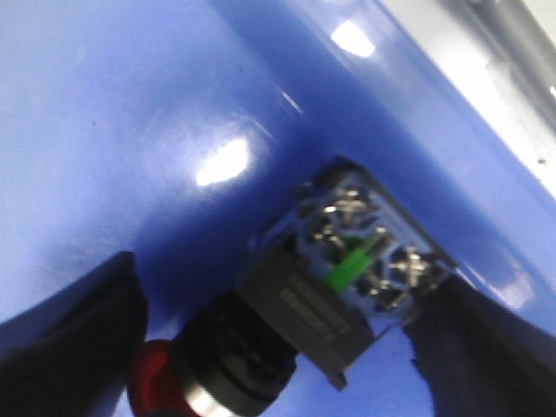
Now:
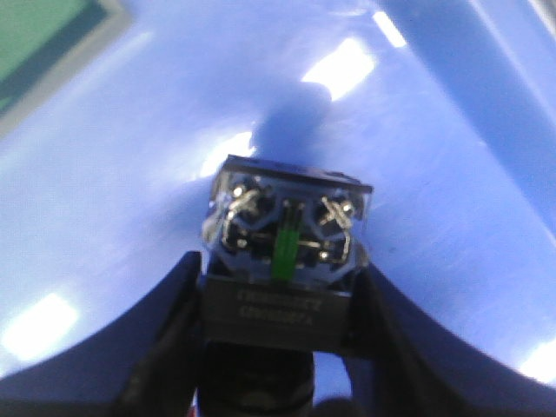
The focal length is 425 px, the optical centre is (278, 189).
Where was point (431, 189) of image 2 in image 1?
hidden
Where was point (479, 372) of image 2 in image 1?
on the gripper
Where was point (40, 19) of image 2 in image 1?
out of view
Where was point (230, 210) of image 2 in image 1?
moved
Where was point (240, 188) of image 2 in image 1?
moved
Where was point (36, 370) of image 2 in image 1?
on the gripper
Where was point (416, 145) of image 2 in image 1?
hidden
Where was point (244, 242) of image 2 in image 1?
moved
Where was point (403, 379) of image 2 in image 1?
on the gripper
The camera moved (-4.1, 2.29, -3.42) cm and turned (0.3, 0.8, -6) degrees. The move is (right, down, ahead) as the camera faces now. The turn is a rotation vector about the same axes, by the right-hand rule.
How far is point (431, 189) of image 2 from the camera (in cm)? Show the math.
Same point in image 1: hidden, so can't triangulate
Estimated depth ~ 15.7 cm
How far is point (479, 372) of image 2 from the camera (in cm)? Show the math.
Same point in image 1: it moves with the camera, so can't triangulate
Estimated depth ~ 6.9 cm
